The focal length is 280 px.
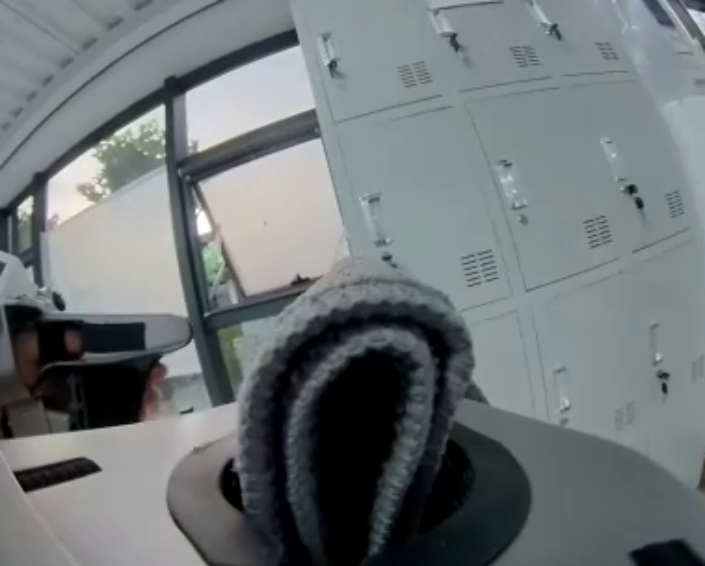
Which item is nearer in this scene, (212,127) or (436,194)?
(436,194)

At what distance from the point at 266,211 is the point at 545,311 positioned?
1291 millimetres

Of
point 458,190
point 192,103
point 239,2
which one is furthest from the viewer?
point 192,103

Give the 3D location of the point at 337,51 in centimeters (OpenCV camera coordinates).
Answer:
(-3.6, -54.8, 53.6)

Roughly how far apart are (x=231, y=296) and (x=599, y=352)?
1501 mm

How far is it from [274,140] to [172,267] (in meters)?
0.929

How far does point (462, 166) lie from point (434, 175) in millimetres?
62

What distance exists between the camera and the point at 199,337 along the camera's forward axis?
1.324 metres

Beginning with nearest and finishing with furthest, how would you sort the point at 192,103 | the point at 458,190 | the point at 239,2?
1. the point at 458,190
2. the point at 239,2
3. the point at 192,103

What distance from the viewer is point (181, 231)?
4.350 feet

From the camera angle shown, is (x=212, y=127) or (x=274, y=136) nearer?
(x=274, y=136)

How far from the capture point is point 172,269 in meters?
1.467

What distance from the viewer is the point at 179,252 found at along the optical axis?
1.331 meters

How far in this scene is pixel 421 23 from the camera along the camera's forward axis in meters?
0.505

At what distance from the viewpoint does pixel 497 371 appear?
51.7 centimetres

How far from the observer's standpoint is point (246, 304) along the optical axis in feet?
4.372

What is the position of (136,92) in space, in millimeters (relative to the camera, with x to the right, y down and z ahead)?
(-1493, -1257, 1370)

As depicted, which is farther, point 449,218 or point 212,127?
point 212,127

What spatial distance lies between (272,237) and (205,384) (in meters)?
0.832

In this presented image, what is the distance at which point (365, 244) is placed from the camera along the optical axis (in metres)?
0.544

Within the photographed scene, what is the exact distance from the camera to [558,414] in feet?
1.637

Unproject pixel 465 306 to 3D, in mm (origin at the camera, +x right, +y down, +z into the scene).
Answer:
(217, 47, 521)

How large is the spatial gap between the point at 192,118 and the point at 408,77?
1561 millimetres
